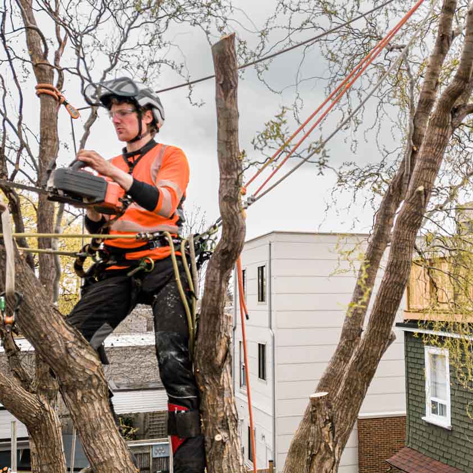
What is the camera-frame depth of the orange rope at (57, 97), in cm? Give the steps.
Opposite edges: (35, 85), (80, 115)
Actual size parallel to the image plane ~ 34.0 cm
Size in pixels = sqrt((80 - 35)**2 + (115 - 85)**2) = 54 px
Focal length ~ 600 px
Depth = focal length * actual size / size in pixels = 600 * 34.0 / 54 = 377.8 cm
